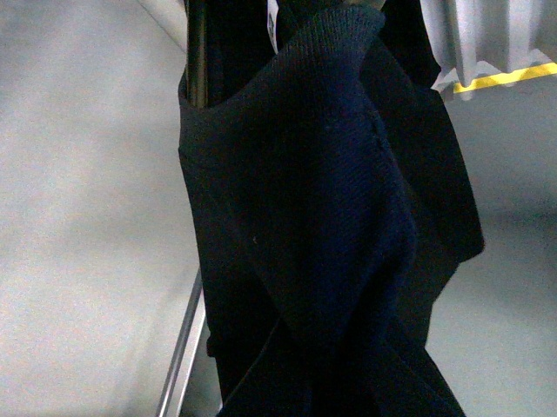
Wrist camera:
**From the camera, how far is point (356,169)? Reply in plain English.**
Estimated at 63 mm.

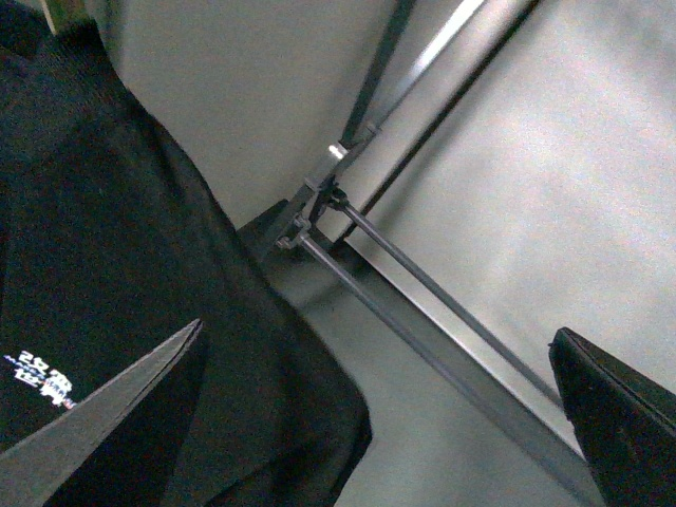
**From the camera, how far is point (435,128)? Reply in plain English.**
Estimated at 1217 mm.

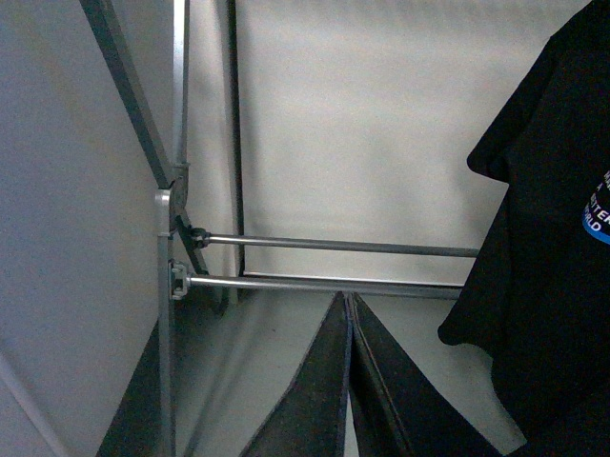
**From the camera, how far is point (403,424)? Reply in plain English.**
Estimated at 61 mm.

